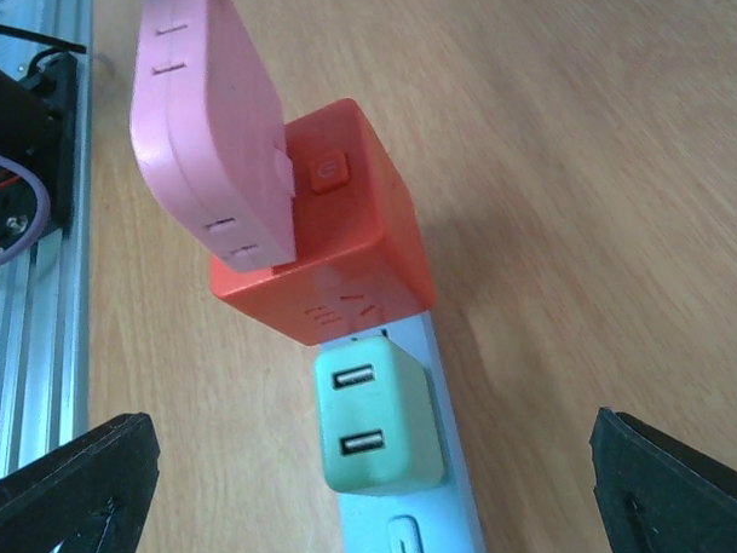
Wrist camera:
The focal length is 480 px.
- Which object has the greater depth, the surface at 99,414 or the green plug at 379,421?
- My answer is the surface at 99,414.
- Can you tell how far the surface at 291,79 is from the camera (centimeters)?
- 31.0 centimeters from the camera.
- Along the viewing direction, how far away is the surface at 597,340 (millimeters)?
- That's 181 millimeters.
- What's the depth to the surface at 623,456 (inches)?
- 3.3 inches from the camera.
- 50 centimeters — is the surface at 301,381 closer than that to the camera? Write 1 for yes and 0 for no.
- 1
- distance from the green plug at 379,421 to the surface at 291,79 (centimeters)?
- Roughly 25.4 centimeters in a straight line.
